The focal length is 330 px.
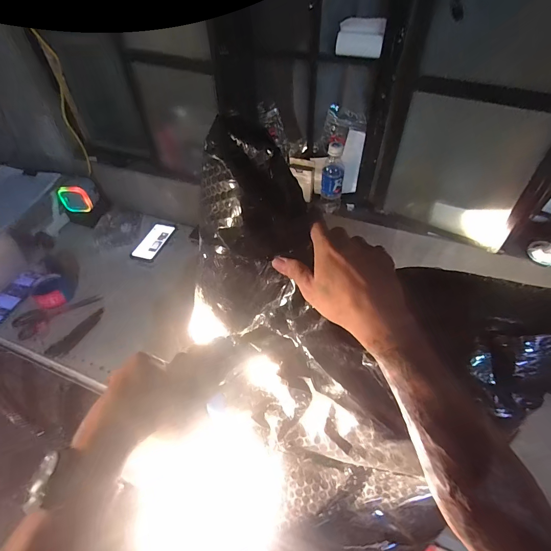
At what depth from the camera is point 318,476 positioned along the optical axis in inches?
17.11

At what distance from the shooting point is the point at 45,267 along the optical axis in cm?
91.9

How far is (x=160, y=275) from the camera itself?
0.955 metres

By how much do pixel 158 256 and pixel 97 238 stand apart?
0.615 ft

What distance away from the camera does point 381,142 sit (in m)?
0.703

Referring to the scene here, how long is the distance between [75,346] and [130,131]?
2.036 feet

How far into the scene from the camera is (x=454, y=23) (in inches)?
19.29

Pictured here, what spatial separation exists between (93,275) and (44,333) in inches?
7.28

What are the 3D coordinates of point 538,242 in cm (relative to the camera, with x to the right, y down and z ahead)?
(57.3, -7.2, 71.4)

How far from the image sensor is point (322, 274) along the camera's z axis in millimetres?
314

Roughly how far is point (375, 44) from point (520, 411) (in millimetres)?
644

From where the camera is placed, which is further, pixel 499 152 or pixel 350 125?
pixel 350 125

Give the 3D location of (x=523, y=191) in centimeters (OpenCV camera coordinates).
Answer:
(44.3, -15.0, 58.6)

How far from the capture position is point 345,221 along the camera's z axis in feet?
2.690

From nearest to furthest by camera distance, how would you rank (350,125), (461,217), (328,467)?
(328,467) < (461,217) < (350,125)

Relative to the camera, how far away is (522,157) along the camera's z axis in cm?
55.8

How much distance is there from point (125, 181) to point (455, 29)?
0.939 metres

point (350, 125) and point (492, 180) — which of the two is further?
point (350, 125)

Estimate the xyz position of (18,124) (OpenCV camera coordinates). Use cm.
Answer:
(-80.2, -47.0, 102.2)

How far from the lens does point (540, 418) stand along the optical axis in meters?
0.618

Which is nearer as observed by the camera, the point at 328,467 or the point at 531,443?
the point at 328,467

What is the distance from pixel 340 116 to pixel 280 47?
193mm

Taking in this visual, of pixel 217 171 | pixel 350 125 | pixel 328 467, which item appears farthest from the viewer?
pixel 350 125
